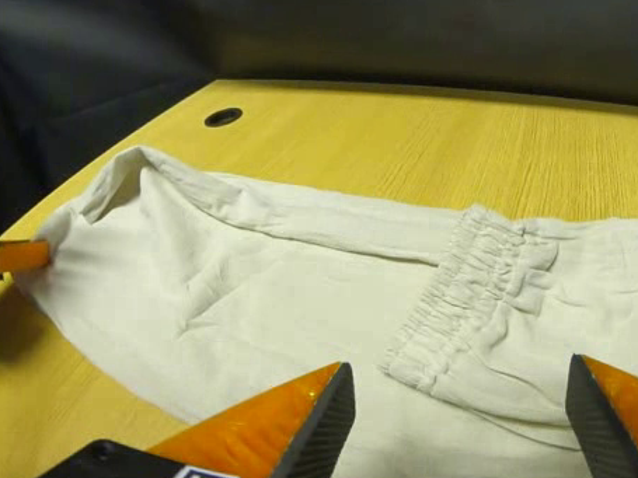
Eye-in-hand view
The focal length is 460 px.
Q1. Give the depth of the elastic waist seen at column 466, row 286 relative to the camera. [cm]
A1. 25.6cm.

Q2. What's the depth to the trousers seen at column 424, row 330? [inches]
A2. 9.9in.

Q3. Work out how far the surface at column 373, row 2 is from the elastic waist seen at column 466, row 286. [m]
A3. 0.423m.

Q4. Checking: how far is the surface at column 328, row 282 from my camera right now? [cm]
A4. 34.3cm.

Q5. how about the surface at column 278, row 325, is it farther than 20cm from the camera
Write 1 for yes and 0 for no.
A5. 1

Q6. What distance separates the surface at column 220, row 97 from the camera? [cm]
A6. 69.1cm.

